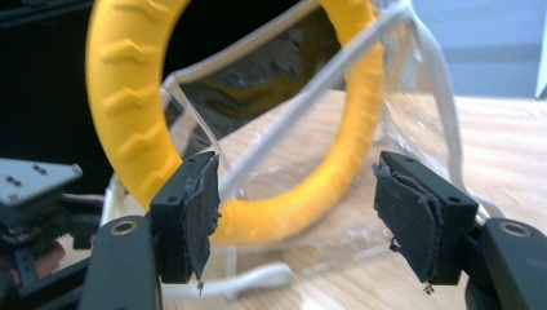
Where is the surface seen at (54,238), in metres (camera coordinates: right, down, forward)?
(-0.211, 0.081, 0.269)

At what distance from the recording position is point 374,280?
0.225 metres

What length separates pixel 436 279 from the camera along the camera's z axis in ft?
0.238

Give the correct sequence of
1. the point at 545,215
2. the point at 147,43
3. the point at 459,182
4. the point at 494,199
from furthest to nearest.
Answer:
the point at 494,199, the point at 545,215, the point at 459,182, the point at 147,43

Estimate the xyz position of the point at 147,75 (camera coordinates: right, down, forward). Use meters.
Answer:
(-0.075, -0.047, 0.166)

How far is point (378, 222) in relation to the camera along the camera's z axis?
0.899 ft

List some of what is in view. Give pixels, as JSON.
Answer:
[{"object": "yellow ring", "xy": [128, 129]}]

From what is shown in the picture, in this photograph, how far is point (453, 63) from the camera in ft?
4.730

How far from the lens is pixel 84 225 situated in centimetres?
28.8

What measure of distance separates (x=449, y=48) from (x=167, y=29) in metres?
1.647

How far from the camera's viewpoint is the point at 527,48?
4.048 feet

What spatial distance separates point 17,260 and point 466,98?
0.578 meters

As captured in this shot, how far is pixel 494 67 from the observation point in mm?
1341

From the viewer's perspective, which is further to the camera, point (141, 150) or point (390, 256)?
point (390, 256)

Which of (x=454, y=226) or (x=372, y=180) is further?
(x=372, y=180)

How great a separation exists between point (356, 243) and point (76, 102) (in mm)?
1101

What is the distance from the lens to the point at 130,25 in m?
0.156

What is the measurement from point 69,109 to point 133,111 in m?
1.049
